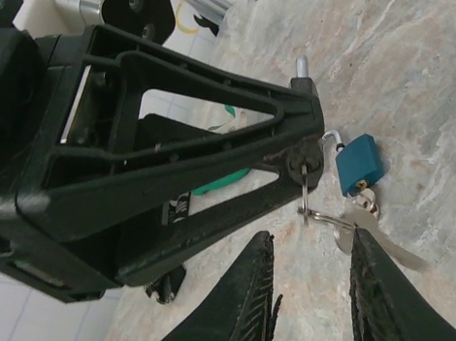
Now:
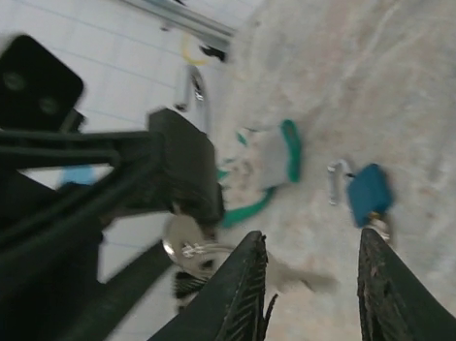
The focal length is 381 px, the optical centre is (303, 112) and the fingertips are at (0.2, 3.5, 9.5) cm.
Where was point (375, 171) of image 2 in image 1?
[369, 143]
